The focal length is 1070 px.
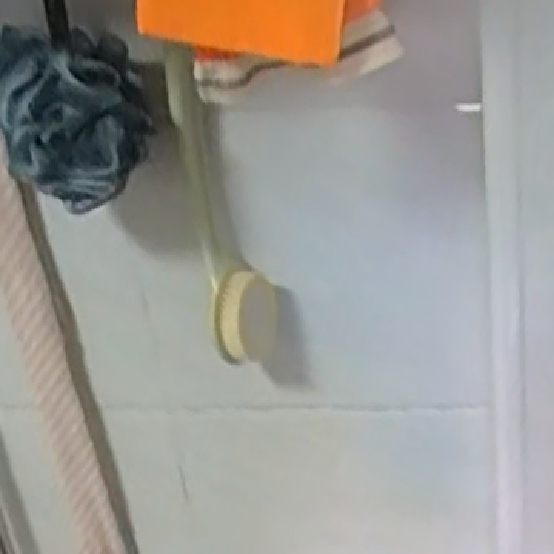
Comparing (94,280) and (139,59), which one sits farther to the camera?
(94,280)

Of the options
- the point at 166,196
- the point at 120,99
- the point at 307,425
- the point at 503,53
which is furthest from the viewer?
the point at 307,425

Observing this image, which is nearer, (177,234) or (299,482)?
(177,234)

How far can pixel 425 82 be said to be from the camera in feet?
2.540

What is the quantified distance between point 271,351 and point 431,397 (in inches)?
6.05

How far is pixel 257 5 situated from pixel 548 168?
197 millimetres

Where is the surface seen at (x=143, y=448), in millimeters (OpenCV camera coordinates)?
(-130, 169, 1062)

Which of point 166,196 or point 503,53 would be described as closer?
point 503,53

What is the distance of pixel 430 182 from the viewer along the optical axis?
0.859 metres

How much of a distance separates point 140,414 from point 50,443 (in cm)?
10.4

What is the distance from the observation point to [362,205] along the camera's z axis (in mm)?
899

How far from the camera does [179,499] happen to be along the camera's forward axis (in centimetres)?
108.8

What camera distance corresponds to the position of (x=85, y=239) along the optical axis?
0.953 metres

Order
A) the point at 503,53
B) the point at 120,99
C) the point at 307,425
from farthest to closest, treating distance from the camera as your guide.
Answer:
the point at 307,425
the point at 120,99
the point at 503,53

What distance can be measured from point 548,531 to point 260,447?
368 millimetres

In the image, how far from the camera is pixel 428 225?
2.913ft

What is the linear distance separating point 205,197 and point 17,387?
0.933 feet

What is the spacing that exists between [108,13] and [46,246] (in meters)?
0.226

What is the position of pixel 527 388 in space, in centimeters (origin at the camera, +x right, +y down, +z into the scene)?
(17.3, 7.7, 72.6)

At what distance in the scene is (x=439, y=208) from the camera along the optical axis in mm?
872

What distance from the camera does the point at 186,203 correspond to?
91.4 cm

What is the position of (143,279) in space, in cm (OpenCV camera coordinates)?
(-11.5, 0.3, 94.9)

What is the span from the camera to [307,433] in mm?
1056
